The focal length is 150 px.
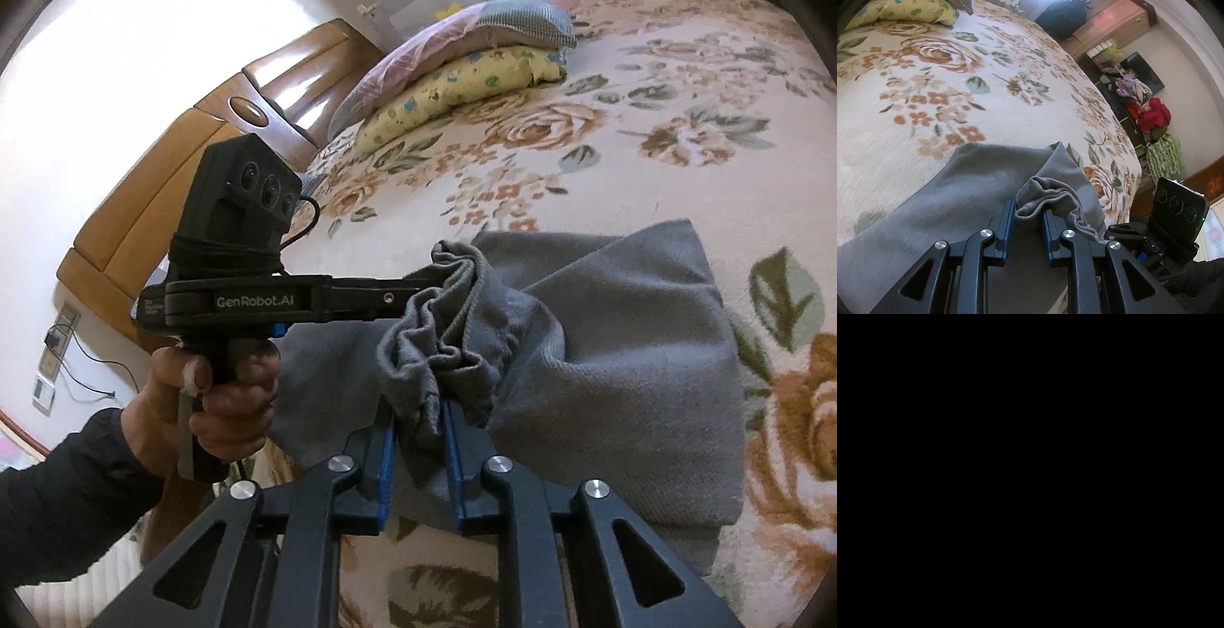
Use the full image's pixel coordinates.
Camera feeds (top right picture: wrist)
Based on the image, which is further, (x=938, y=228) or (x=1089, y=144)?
(x=1089, y=144)

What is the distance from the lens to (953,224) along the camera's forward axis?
0.10m

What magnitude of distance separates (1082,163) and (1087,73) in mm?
2033

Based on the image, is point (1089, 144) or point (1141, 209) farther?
point (1141, 209)

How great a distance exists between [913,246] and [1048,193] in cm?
11.2

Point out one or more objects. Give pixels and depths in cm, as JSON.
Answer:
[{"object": "floral bedspread", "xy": [935, 101], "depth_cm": 15.8}]

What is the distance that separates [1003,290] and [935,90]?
0.802 ft

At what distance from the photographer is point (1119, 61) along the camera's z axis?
1.69 meters

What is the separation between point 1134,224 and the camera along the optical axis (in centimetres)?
16.4

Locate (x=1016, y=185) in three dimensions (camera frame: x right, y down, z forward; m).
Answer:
(-0.014, 0.029, 0.152)

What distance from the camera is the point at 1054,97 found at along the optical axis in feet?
1.25

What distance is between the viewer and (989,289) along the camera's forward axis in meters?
0.09

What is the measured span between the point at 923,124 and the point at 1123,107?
203.7 cm

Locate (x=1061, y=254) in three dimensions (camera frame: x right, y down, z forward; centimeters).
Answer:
(1.6, 5.0, 6.5)

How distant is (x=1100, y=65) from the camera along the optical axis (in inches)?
65.34

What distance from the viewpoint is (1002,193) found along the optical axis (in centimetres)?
13.9

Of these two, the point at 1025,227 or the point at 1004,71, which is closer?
the point at 1025,227

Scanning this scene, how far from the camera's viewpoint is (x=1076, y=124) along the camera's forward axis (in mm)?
388
